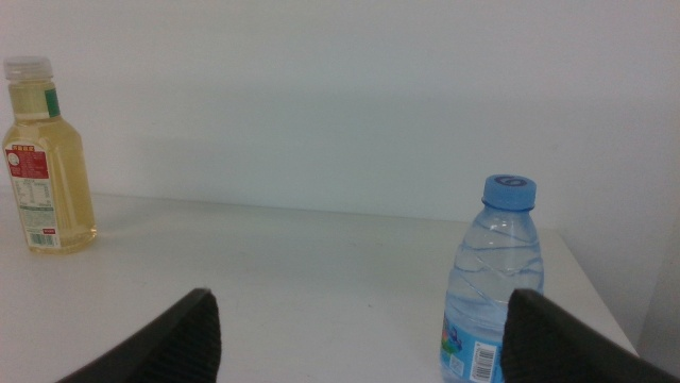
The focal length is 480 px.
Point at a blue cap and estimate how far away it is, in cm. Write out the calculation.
Pixel: (508, 189)
Edges: (485, 189), (534, 196)
Span in pixels = √((534 - 485)² + (196 - 189)²) = 49 px
Actual span ≈ 3.0 cm
Depth = focal length × actual span / span in pixels = 480 × 3.0 / 49 = 29.4 cm
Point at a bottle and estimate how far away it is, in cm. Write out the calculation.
Pixel: (40, 143)
Edges: (27, 56), (60, 253)
Span in pixels = √((60 - 27)² + (253 - 56)²) = 200 px
Actual span ≈ 20.9 cm
Depth = focal length × actual span / span in pixels = 480 × 20.9 / 200 = 50.2 cm
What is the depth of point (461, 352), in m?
0.333
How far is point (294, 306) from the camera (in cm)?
45.3
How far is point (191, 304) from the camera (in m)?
0.103
